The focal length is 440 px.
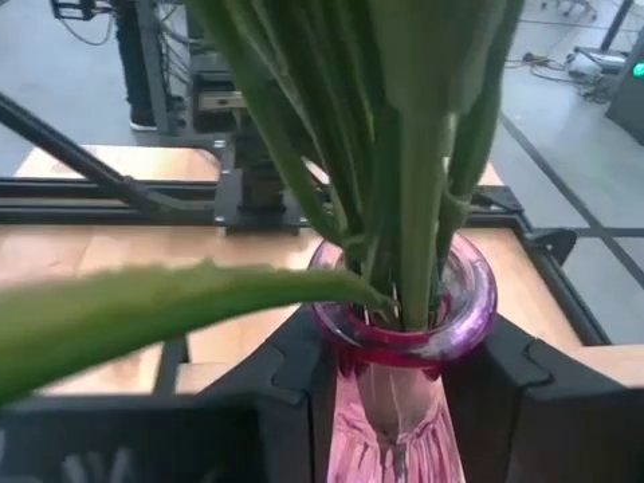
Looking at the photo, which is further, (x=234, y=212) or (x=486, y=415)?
(x=234, y=212)

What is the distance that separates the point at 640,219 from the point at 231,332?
8.105 ft

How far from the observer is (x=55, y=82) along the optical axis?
2.427m

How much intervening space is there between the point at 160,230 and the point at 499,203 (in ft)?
1.610

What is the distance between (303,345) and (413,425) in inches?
1.52

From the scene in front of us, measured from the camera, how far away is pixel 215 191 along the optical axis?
0.599 metres

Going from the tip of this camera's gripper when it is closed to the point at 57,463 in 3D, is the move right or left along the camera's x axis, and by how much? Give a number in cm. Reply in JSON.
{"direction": "left", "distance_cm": 3.7}

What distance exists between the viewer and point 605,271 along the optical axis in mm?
1839

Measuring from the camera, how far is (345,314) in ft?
0.256

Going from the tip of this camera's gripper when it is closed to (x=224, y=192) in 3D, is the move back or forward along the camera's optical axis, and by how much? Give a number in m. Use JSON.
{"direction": "forward", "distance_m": 0.472}

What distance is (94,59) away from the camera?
269.1 cm

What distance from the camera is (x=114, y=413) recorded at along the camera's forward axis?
3.4cm

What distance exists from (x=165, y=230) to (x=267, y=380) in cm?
53.8

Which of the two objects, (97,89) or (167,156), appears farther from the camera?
(97,89)

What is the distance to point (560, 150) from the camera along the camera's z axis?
2.659 meters

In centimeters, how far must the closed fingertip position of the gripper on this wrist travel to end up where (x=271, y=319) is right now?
37.7

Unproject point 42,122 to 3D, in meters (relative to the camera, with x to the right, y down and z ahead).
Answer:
(-0.298, -0.127, 0.472)

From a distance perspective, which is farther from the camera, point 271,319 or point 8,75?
point 8,75

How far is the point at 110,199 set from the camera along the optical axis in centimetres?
57.2

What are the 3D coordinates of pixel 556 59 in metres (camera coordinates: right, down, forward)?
(1.962, -1.523, 3.504)

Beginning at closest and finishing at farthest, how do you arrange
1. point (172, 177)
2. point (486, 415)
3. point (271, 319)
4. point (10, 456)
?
point (10, 456) < point (486, 415) < point (271, 319) < point (172, 177)

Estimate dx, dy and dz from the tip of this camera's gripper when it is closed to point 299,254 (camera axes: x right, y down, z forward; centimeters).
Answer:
(-4.3, -0.2, 44.8)

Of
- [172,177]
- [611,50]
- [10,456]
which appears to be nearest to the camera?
[10,456]

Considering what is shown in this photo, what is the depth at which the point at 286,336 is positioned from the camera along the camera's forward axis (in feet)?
0.253

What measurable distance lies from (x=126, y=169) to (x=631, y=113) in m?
3.471

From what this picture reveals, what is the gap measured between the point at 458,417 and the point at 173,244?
510 mm

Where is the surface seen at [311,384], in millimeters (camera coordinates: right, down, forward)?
(-1, 20, 62)
